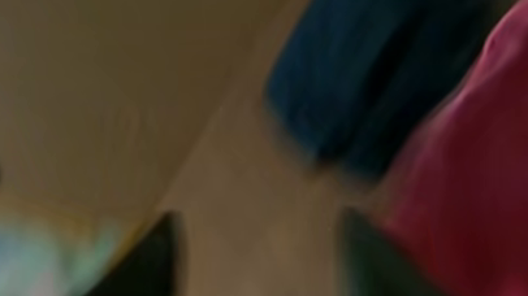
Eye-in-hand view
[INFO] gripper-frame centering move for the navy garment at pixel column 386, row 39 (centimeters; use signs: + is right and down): 12.9, 6.1
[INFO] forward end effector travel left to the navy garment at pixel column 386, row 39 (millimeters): 339
